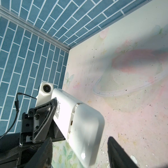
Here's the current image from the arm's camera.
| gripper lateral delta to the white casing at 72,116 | left by 0.6 cm |
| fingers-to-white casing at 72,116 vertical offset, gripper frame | up by 0.1 cm |
